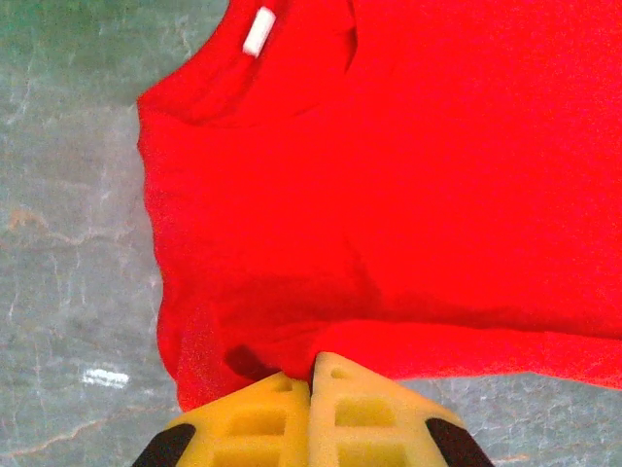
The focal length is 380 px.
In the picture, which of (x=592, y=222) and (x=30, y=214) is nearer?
(x=30, y=214)

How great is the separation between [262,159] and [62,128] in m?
0.12

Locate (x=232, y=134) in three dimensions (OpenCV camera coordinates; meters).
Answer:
(-0.043, -0.059, 0.226)

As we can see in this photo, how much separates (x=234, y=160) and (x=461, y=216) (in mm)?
151

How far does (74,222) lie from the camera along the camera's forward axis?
222 millimetres

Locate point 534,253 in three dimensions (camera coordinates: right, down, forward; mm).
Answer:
(156, 13, 260)

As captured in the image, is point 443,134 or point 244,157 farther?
point 443,134

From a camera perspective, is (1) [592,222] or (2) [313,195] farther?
(1) [592,222]

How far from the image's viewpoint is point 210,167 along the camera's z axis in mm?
224

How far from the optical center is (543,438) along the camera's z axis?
1.021 ft

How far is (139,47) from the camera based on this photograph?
22.1 centimetres

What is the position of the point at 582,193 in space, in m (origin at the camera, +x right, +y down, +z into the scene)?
(0.190, -0.028, 0.260)

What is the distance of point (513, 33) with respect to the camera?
24.9cm

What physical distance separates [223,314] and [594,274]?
255 millimetres

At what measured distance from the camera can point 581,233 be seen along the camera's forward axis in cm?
26.2

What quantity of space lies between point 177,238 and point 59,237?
0.07 metres

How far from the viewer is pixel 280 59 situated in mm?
229

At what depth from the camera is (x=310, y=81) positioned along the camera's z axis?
0.23 meters

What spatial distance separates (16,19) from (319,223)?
0.20 metres

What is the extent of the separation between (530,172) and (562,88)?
0.06 meters

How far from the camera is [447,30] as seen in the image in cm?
24.3
